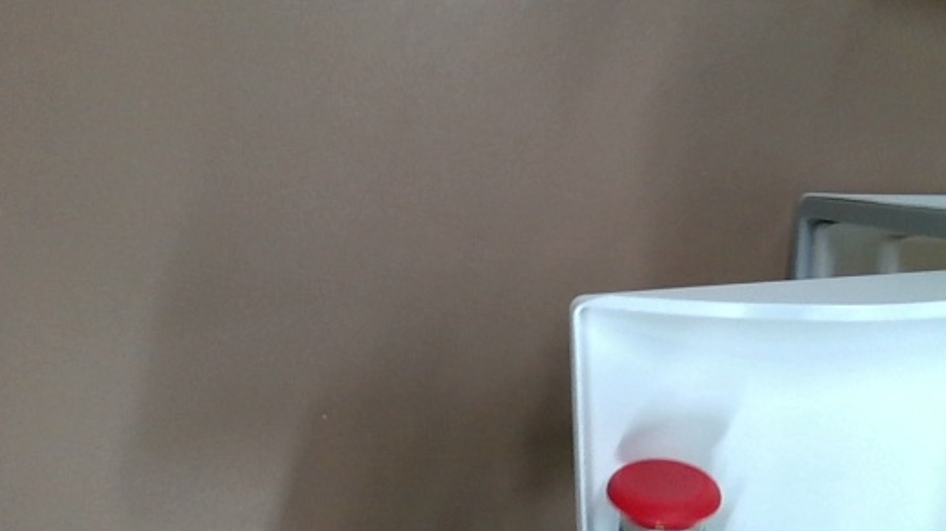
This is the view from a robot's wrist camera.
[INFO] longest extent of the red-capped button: 3.6 cm
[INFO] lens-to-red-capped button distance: 22.7 cm
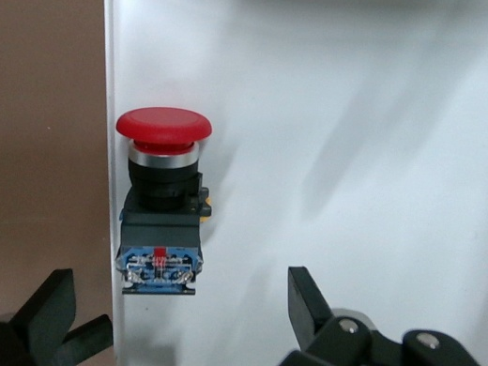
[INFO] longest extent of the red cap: 4.5 cm
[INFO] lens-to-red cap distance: 16.7 cm
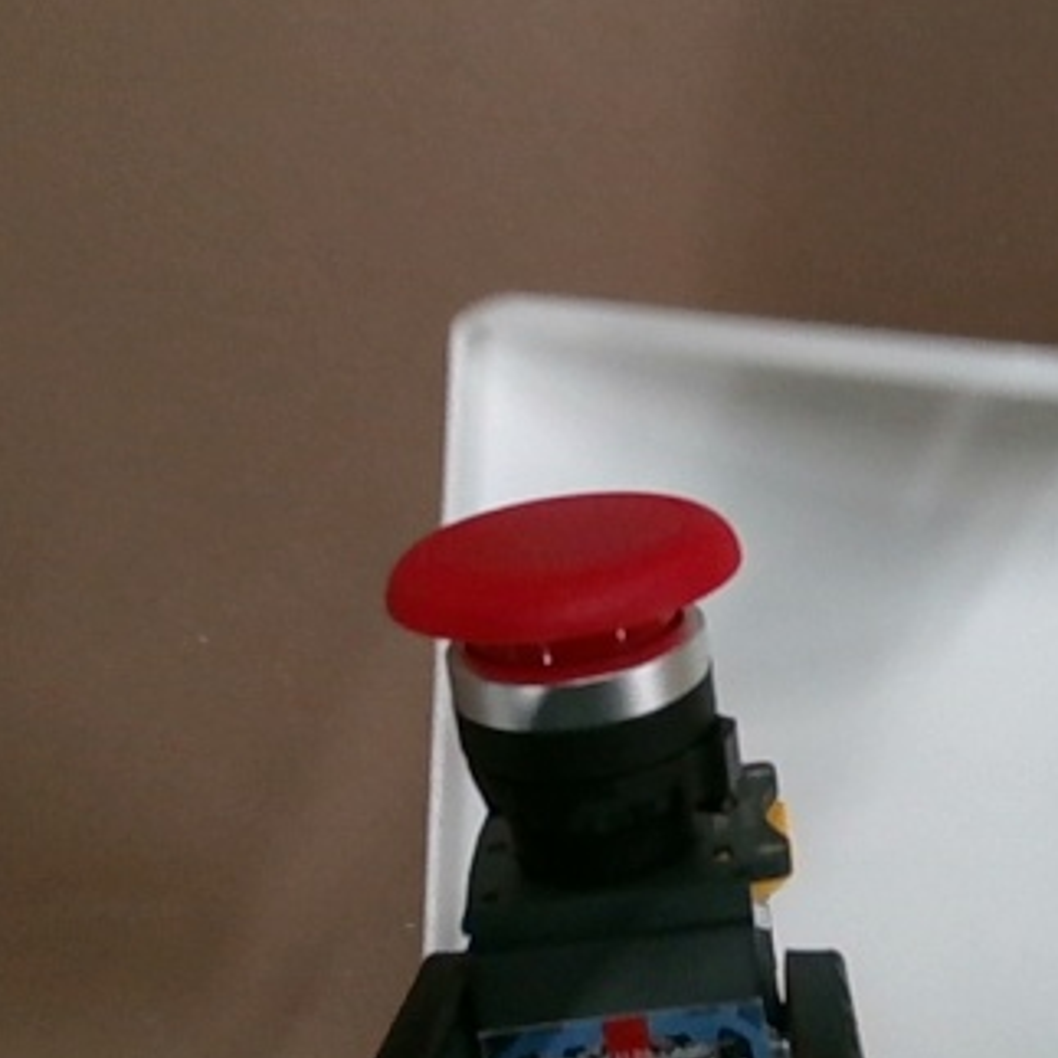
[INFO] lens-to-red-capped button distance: 13.1 cm
